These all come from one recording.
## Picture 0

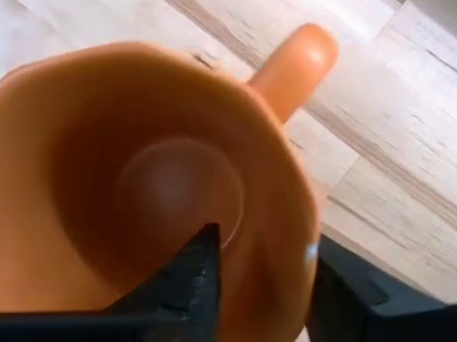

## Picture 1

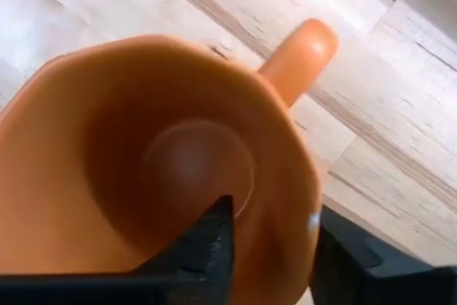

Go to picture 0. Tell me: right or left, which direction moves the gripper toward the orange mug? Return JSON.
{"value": "left"}
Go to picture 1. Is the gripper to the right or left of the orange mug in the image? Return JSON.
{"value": "right"}
